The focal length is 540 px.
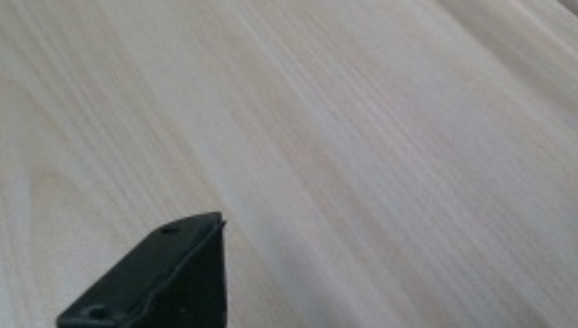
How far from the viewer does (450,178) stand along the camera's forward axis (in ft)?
0.440

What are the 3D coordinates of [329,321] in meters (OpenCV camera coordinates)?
(0.009, 0.036, 0.121)

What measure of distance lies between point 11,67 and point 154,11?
0.151 feet

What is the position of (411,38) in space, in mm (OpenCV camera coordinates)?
(37, -38, 160)

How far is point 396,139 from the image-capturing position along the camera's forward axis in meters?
0.143

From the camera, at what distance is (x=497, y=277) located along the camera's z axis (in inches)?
4.68

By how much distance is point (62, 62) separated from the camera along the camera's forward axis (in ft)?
0.579

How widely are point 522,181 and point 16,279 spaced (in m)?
0.128

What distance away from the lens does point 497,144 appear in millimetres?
137

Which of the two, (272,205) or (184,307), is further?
(272,205)

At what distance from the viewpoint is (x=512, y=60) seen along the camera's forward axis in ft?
0.493

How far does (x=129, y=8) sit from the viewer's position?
18.5cm

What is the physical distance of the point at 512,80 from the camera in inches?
5.79

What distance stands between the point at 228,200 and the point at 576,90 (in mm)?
100

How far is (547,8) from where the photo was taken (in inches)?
6.22

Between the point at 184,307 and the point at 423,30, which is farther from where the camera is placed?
the point at 423,30

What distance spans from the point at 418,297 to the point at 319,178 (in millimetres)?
40

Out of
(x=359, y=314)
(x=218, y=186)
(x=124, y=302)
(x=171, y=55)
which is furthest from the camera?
(x=171, y=55)

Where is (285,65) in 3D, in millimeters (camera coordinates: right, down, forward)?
(0, -29, 162)

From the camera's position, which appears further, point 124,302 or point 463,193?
point 463,193

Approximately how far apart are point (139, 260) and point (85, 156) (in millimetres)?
86

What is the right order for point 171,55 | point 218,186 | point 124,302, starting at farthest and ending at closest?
point 171,55 > point 218,186 > point 124,302

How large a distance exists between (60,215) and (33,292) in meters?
0.021
